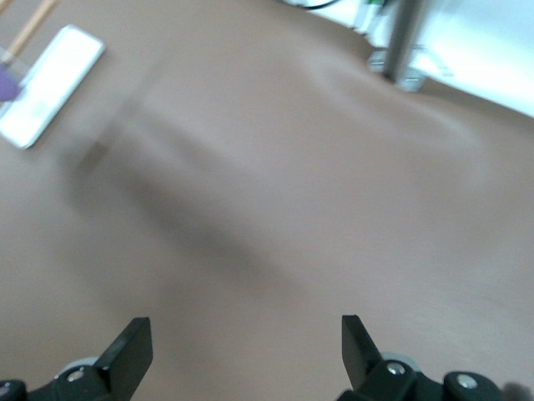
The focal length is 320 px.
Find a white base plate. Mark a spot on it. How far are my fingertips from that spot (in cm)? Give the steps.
Where the fingertips would meet: pixel (247, 319), depth ≈ 16.4 cm
White base plate: pixel (73, 52), depth ≈ 61.8 cm
Forward = object depth - fingertip depth = 61.8 - 16.4 = 45.4 cm
Right of the fingertips ≈ -36.8 cm
Down from the fingertips ≈ -34.9 cm
Total distance = √(forward² + right² + down²) = √(45.4² + (-36.8)² + (-34.9)²) = 68.1 cm
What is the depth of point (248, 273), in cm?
46.5
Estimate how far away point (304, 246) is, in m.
0.459
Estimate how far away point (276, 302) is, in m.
0.448
